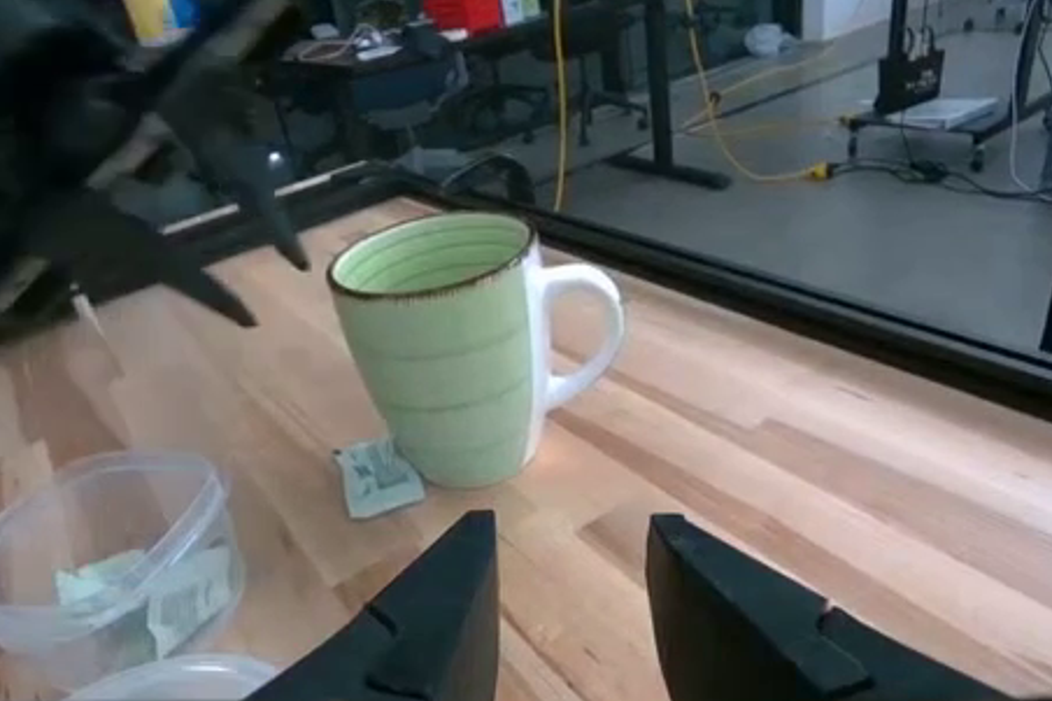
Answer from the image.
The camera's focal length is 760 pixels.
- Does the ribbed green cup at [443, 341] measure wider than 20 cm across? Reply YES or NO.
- NO
